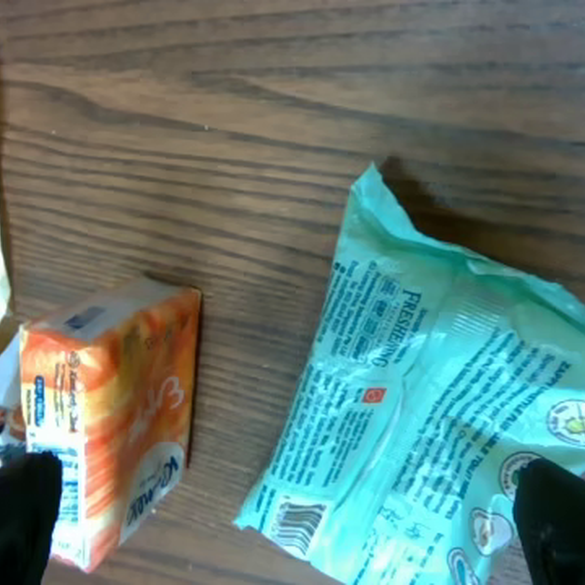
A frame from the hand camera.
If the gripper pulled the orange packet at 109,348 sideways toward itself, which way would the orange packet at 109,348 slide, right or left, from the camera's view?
right

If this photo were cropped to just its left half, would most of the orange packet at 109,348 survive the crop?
yes

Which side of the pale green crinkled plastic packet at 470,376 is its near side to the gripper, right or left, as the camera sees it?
left

